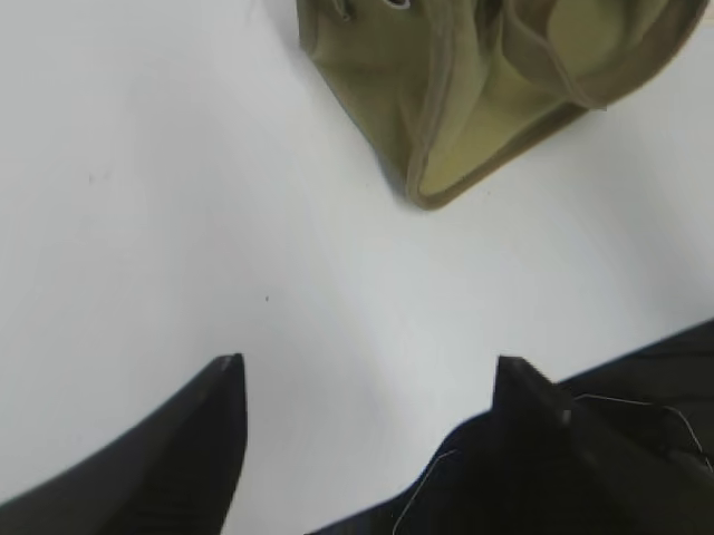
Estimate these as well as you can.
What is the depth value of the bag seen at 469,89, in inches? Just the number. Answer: 10.3
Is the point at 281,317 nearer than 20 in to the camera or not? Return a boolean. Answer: True
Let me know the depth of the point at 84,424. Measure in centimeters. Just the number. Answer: 31.8
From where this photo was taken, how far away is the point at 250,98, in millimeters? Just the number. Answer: 369
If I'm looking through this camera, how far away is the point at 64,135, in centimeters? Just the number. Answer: 36.1
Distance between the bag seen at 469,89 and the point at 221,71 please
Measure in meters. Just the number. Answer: 0.189
